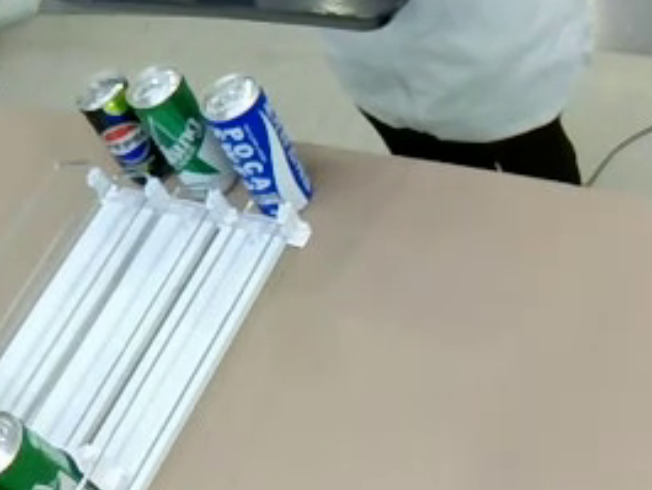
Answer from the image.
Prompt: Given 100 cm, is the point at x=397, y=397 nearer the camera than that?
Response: yes

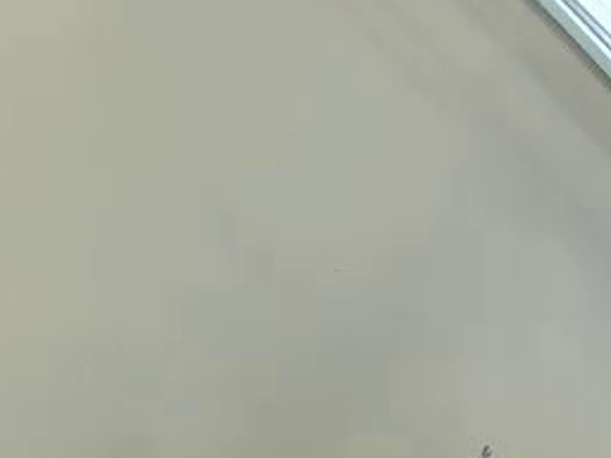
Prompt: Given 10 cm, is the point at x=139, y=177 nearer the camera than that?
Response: no

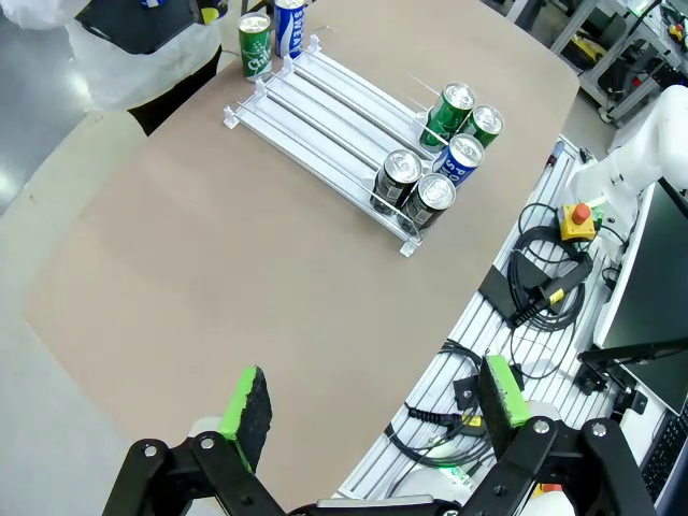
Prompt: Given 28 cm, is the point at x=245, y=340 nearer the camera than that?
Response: no

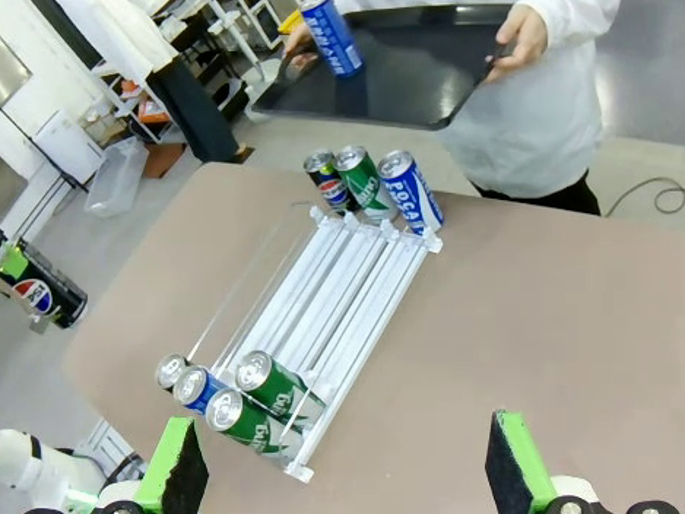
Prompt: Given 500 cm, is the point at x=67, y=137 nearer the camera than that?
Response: yes

